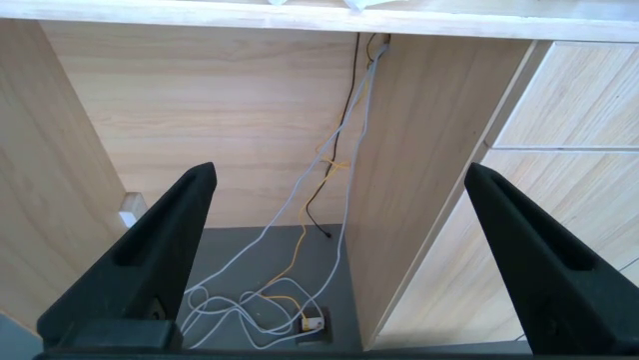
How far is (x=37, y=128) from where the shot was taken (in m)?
0.680

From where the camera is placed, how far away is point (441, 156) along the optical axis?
1.614ft

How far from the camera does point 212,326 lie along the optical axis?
1000 millimetres

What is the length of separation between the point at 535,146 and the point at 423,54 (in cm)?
25.0

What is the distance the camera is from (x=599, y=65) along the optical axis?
0.313 meters

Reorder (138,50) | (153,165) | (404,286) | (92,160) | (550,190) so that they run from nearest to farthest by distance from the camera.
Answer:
(550,190)
(404,286)
(138,50)
(92,160)
(153,165)

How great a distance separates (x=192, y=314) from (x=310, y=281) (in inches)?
14.69

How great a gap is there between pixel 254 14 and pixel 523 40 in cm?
26.0

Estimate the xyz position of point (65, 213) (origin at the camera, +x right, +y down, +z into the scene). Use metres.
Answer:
(-0.580, 0.055, 0.759)

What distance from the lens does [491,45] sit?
1.232 ft

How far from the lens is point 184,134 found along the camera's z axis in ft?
2.993

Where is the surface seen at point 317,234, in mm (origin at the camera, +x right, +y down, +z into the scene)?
(-8, 164, 1197)

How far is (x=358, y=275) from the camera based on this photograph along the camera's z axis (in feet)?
3.290

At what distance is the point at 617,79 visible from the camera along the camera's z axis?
32.6 cm

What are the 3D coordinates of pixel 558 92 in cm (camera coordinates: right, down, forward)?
(23.9, -9.7, 33.2)

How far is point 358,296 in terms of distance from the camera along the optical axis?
1.009 metres

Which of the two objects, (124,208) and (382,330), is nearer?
(382,330)

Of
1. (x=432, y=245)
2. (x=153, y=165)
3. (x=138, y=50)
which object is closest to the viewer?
(x=432, y=245)

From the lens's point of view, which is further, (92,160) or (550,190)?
(92,160)

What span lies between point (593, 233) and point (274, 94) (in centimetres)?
70.5

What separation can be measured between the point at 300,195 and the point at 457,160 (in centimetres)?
71.1

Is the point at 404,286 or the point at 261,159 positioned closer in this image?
the point at 404,286

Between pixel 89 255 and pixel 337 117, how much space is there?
736mm
